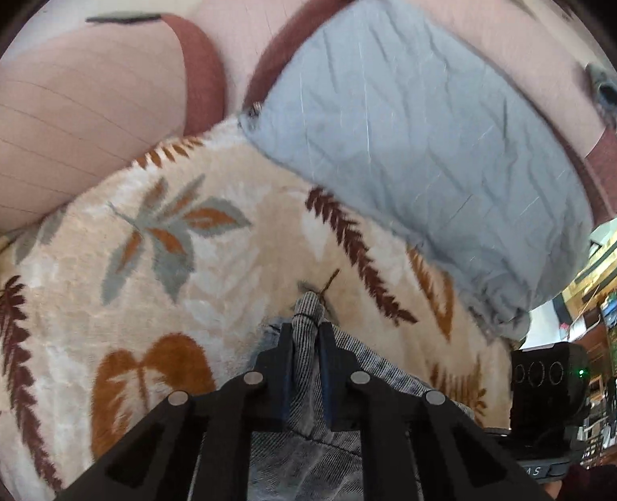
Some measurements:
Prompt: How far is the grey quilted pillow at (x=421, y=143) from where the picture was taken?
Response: 0.303 m or so.

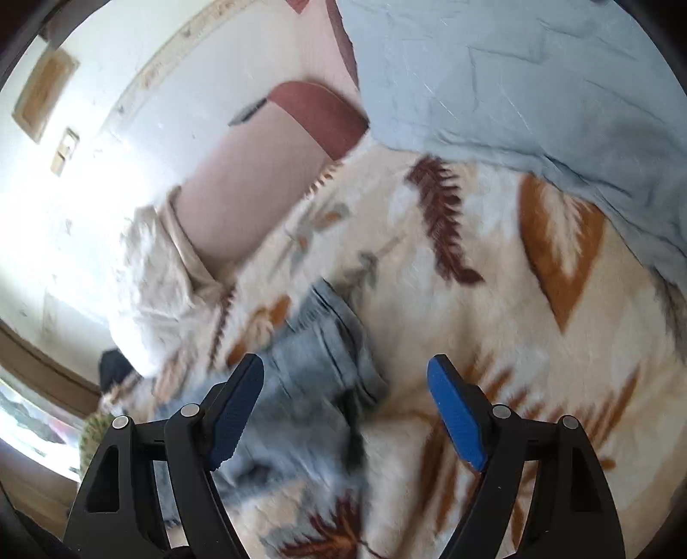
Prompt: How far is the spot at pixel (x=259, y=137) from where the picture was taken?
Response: 0.468 m or so.

